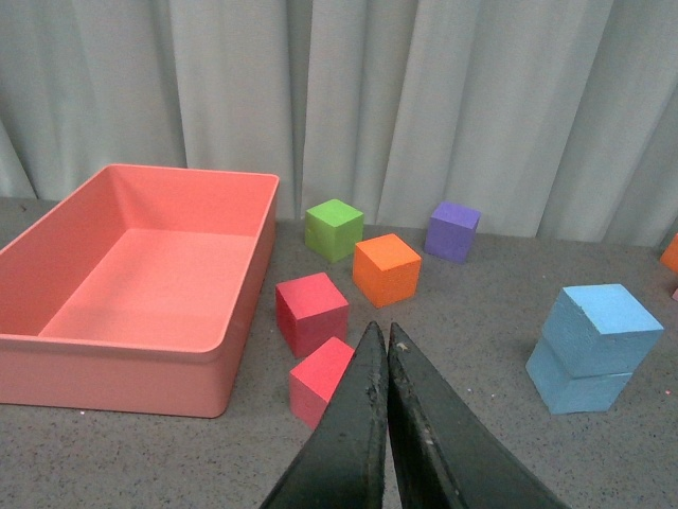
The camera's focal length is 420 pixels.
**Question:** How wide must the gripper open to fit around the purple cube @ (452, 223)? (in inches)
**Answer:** 2.6 inches

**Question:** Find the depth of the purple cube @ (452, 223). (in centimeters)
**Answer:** 60.1 centimeters

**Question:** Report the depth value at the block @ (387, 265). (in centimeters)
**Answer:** 50.4 centimeters

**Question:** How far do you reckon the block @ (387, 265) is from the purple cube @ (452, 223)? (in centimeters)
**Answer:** 15.5 centimeters

